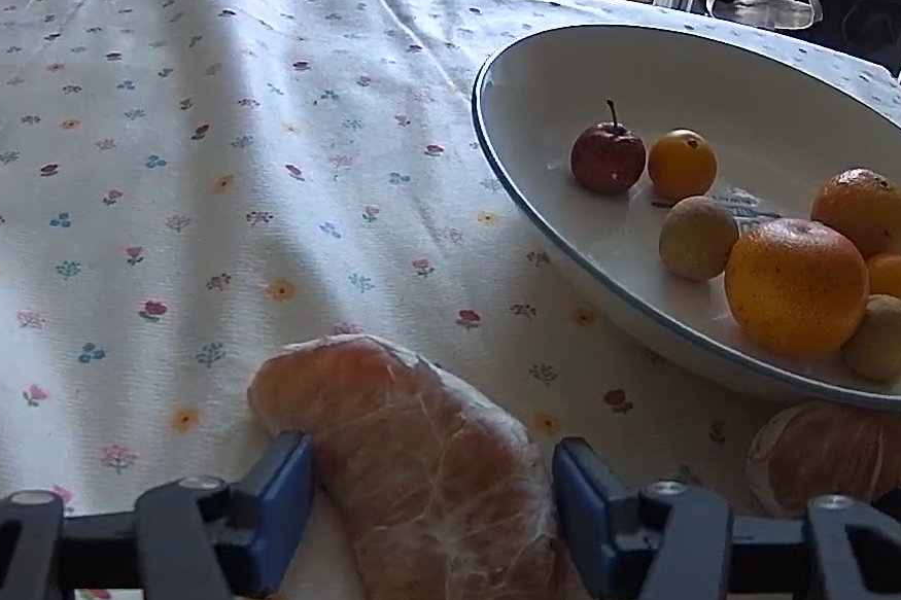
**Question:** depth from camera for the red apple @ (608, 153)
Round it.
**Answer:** Around 10 inches.

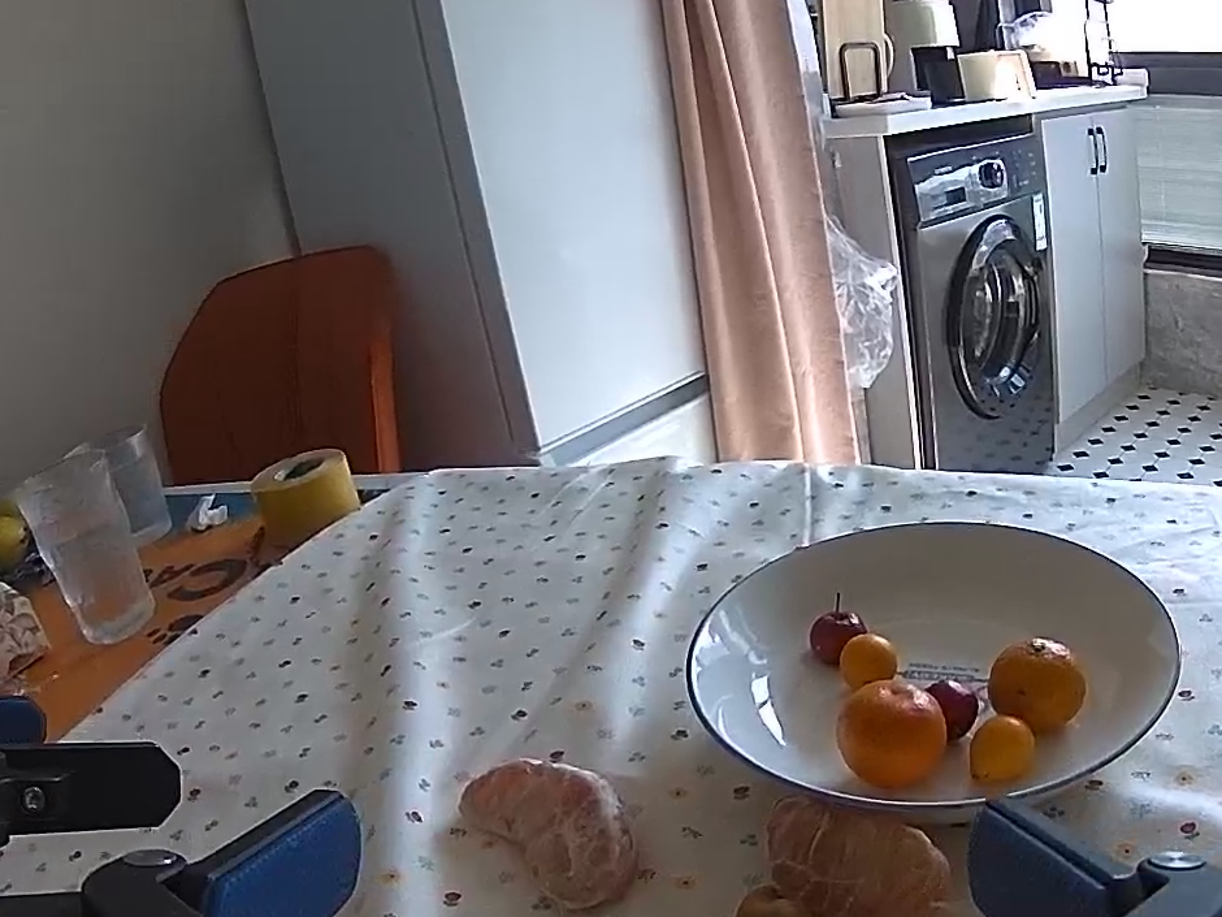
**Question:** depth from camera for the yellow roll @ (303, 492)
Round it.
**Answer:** Around 28 inches.

